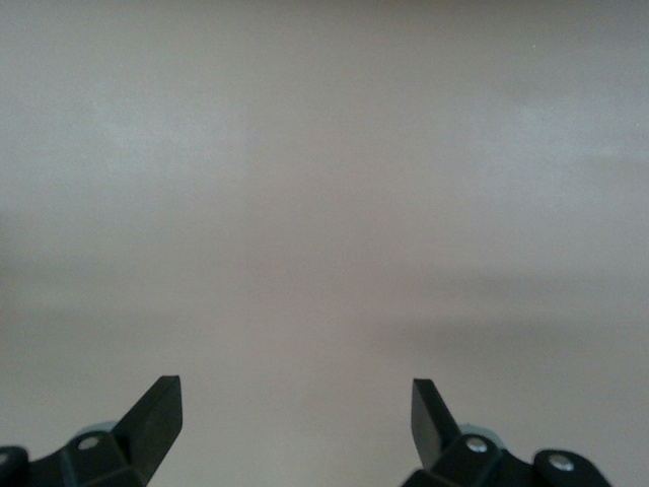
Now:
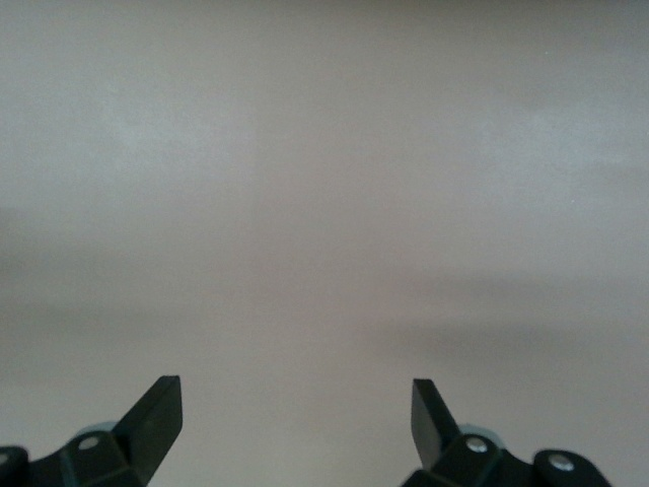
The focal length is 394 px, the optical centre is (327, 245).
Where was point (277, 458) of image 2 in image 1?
[275, 453]
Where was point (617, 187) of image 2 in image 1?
[607, 178]
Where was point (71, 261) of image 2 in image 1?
[66, 262]
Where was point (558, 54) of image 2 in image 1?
[546, 47]
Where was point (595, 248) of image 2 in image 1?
[587, 239]
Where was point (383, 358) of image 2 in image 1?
[378, 353]
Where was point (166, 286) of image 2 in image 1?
[161, 285]
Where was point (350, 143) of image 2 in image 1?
[341, 140]
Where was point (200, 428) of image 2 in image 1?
[198, 426]
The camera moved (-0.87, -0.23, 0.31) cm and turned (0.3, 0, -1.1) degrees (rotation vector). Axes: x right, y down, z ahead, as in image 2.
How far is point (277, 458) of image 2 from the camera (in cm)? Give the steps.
In image 1: (275, 453)
Lens distortion: small
Corrected for the turn = (275, 453) rotated by (-0.3, 0, 1.1) degrees = (271, 455)
Parallax in x = 271 − 277 = -6 px, too small to triangulate
Depth ≈ 55.2 cm
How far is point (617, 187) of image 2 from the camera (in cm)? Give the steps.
In image 1: (607, 178)
Lens distortion: small
Corrected for the turn = (607, 178) rotated by (-0.3, 0, 1.1) degrees = (608, 186)
Parallax in x = 608 − 617 = -9 px, too small to triangulate
Depth ≈ 50.9 cm
